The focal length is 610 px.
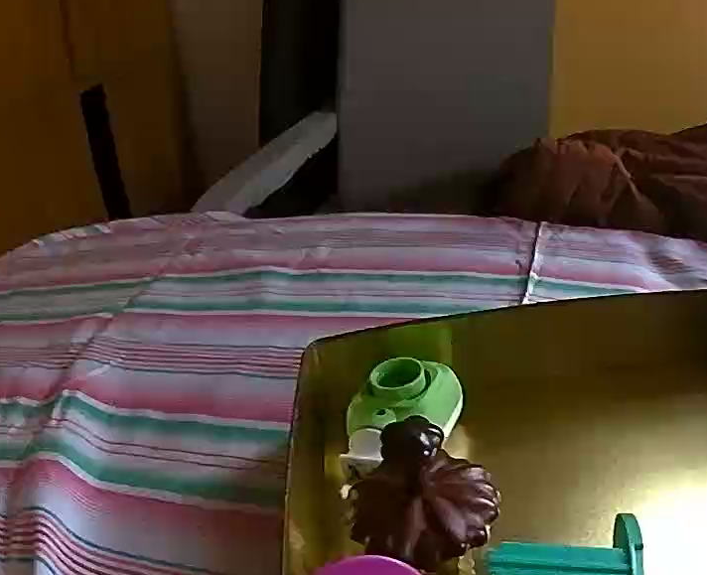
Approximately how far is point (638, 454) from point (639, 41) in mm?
850

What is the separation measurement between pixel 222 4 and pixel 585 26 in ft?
2.794

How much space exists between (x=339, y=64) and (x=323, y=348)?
0.888m

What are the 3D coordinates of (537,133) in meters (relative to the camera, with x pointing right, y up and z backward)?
(0.294, 0.272, -0.989)

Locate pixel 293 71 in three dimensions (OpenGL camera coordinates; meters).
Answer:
(-0.136, 0.435, -1.181)

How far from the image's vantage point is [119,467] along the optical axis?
1.148 feet

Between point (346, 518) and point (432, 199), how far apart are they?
87.1cm

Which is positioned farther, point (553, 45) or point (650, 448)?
point (553, 45)

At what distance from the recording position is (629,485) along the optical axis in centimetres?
26.7

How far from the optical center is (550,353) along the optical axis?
33.7 cm

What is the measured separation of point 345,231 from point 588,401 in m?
0.310

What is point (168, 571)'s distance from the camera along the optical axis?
273mm

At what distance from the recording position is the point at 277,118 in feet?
4.031

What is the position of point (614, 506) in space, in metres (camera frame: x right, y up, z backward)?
(0.123, -0.102, -0.257)

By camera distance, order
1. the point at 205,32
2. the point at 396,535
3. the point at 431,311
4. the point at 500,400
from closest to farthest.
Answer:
the point at 396,535 → the point at 500,400 → the point at 431,311 → the point at 205,32

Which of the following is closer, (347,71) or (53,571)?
(53,571)

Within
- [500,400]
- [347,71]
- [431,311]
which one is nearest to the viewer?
[500,400]

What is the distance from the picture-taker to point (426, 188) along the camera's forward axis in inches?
42.92

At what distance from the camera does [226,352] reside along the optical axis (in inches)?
17.02

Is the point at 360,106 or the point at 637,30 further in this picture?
the point at 360,106

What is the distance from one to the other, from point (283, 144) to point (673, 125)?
0.631 meters

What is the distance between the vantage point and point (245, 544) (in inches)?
11.04

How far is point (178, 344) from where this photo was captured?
0.456 meters
